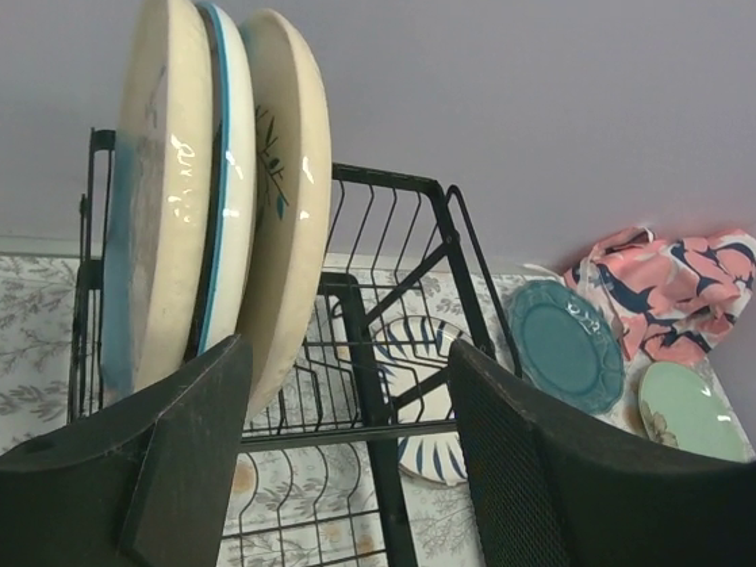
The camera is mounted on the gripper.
[request] how far forward must the claw go to be level with the round cream plate near x=161, y=179
(Unit: cm) Just the number.
[reply] 5.5
[request] What lateral correction lines the TCP up with the round cream plate near x=161, y=179 in cm?
[reply] 6.1 left
